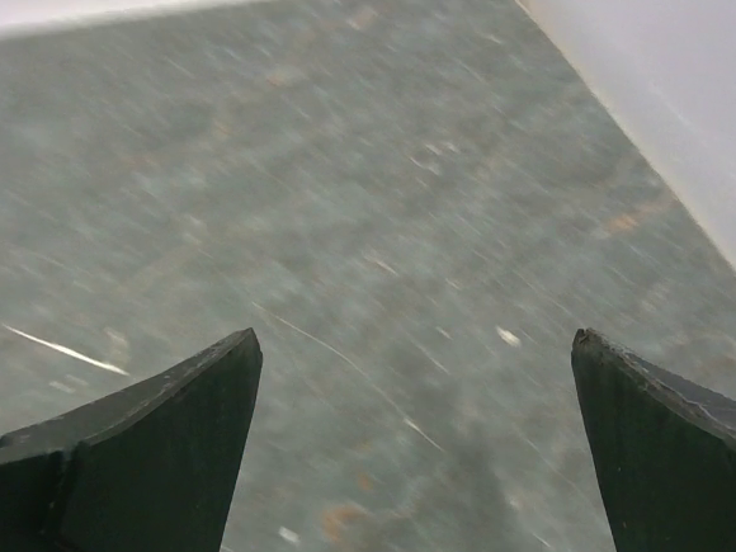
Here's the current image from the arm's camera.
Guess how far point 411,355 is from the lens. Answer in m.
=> 0.286 metres
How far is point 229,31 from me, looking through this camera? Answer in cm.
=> 45.9 centimetres
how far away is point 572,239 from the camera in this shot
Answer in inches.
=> 12.8 inches
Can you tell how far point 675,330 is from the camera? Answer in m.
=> 0.287 metres
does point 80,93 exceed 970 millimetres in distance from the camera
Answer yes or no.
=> no
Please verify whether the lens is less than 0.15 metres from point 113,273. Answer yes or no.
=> no
